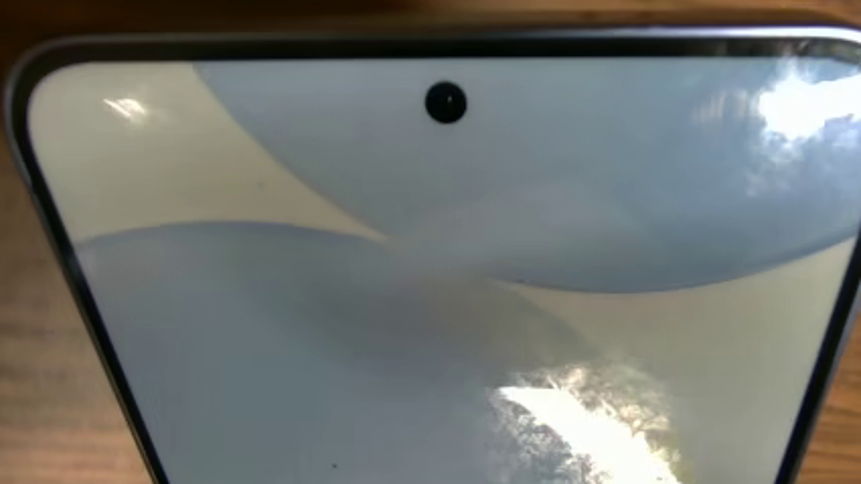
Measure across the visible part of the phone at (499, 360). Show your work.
True size ~ 7.8 cm
Edge pixels: (104, 360), (833, 360)
Apparent size = 833 - 104 = 729 px
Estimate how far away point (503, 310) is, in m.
0.07
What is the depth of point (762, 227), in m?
0.06
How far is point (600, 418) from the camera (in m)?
0.07
